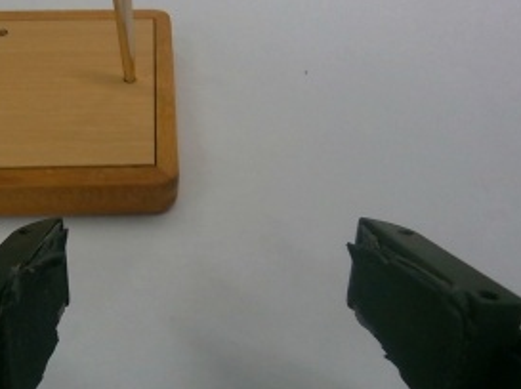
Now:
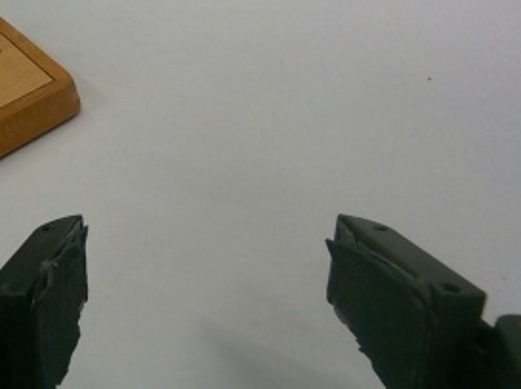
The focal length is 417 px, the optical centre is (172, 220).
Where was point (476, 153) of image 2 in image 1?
[347, 144]
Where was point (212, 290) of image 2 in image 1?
[93, 284]
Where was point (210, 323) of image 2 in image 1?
[90, 317]
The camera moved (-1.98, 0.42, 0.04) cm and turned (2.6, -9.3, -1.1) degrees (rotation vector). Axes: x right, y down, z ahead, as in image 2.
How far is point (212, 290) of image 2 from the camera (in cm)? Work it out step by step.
Same point in image 1: (93, 284)
Lens distortion: small
Corrected for the turn = (93, 284) rotated by (-2.6, 9.3, 1.1) degrees = (160, 301)
Parallax in x = 160 − 212 = -52 px
Pixels from centre = 160 − 172 = -12 px
Depth = (focal length × move right − pixels from centre × move ahead) / parallax = (417 × (-1.98) − (-12) × 0.04) / (-52) = (-825.66 − (-0.48)) / (-52) = -825.18 / (-52) = 15.9 cm
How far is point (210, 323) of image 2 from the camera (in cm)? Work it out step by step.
Same point in image 1: (90, 317)
Lens distortion: small
Corrected for the turn = (90, 317) rotated by (-2.6, 9.3, 1.1) degrees = (156, 334)
Parallax in x = 156 − 210 = -54 px
Pixels from centre = 156 − 172 = -16 px
Depth = (focal length × move right − pixels from centre × move ahead) / parallax = (417 × (-1.98) − (-16) × 0.04) / (-54) = (-825.66 − (-0.64)) / (-54) = -825.02 / (-54) = 15.3 cm
